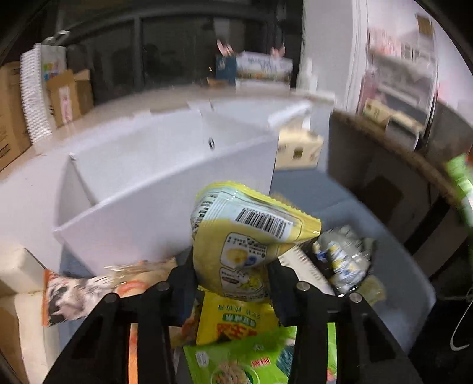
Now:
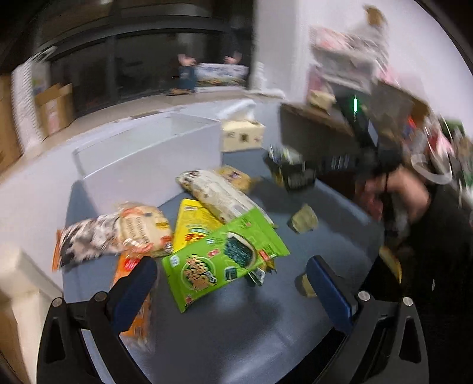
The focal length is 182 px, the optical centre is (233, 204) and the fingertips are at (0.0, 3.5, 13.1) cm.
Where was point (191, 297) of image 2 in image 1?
out of view
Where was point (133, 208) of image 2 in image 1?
[135, 281]
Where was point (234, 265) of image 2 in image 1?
[287, 382]
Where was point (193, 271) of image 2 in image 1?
[228, 378]
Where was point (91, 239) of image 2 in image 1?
[82, 308]
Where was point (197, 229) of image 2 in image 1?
[234, 317]
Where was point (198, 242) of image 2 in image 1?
[238, 340]
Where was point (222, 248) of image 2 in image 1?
[275, 358]
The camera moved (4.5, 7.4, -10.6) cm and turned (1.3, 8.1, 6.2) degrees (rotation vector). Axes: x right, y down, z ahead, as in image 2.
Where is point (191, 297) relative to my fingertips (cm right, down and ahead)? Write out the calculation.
Match in image 1: out of view, so can't triangulate
Estimated depth ≈ 18.3 cm
Right of the camera ≈ -4.7 cm
Down from the camera ≈ 10.5 cm
Offset = (right, down, depth) - fingertips = (-4.7, 10.5, 18.3) - (0.0, 3.5, 13.1) = (-4.7, 7.0, 5.2) cm
Would closing now pinch that exact spot? no
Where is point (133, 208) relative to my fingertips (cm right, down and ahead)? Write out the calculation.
Match in image 1: (135, 281)
Lens distortion: too large to triangulate
Estimated depth ≈ 23.1 cm
Right of the camera ≈ -14.2 cm
Down from the camera ≈ 0.6 cm
Offset = (right, down, depth) - fingertips = (-14.2, 0.6, 23.1) - (0.0, 3.5, 13.1) = (-14.2, -2.9, 10.0) cm
Would closing now pinch that exact spot? no
